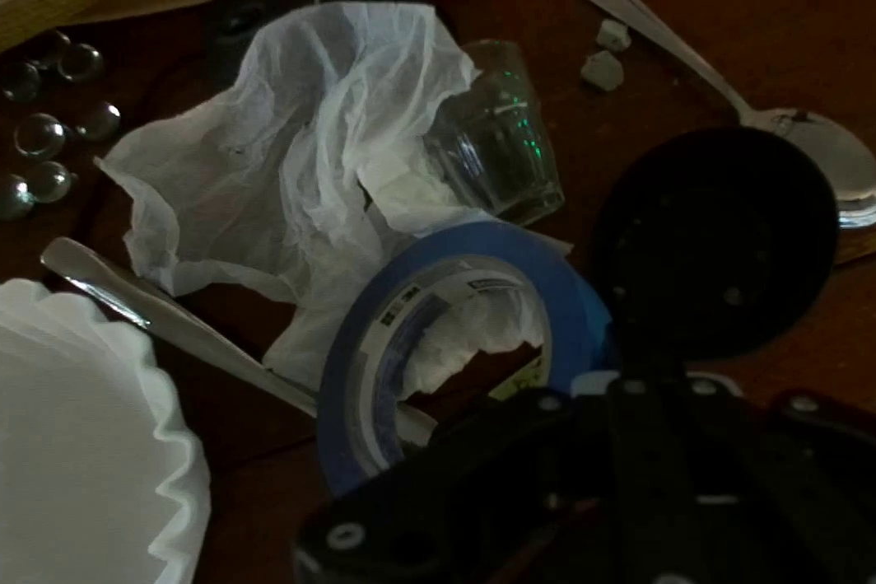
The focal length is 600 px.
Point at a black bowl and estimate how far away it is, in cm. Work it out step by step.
Pixel: (713, 247)
Endpoints: (664, 143), (766, 342)
Size in the image = sqrt((766 - 664)^2 + (342 - 143)^2) = 224 px
Actual size ≈ 8.2 cm
Depth = focal length * actual size / size in the image = 600 * 8.2 / 224 = 22.0 cm
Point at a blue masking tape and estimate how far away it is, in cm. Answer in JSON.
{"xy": [570, 310], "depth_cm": 16.7}
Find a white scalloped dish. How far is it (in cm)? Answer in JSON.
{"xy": [64, 445], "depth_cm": 23.9}
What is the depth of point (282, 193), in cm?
23.6
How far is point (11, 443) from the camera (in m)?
0.236
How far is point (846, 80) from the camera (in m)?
0.264
